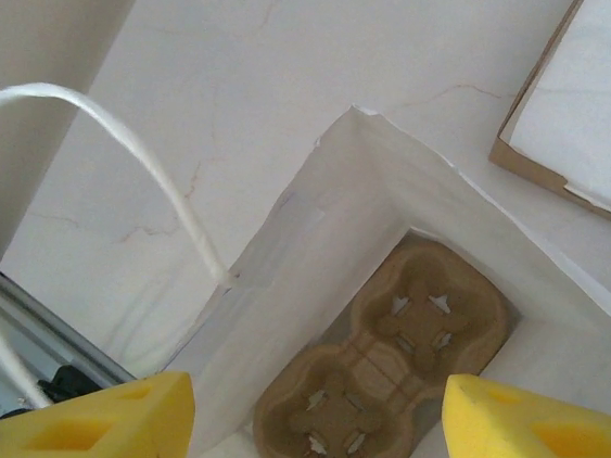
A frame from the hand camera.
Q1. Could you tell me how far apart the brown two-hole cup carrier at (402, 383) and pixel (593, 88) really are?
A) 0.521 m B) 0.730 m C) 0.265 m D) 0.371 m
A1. C) 0.265 m

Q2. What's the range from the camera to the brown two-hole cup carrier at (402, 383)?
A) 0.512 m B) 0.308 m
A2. B) 0.308 m

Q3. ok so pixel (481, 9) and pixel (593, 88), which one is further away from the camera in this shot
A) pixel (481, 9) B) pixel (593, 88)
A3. A) pixel (481, 9)

